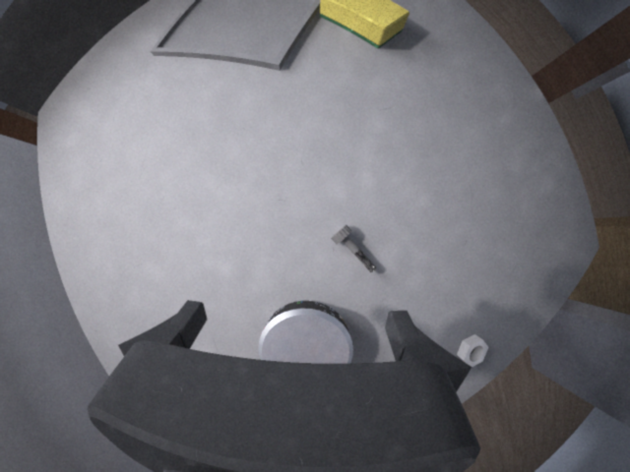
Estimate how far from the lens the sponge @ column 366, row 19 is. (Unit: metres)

0.191m

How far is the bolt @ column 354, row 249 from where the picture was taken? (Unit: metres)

0.217m

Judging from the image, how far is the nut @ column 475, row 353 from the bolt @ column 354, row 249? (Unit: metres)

0.204m

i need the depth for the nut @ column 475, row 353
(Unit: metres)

0.226m

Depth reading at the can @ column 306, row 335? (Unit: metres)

0.196m

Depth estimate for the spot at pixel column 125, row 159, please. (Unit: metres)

0.229m

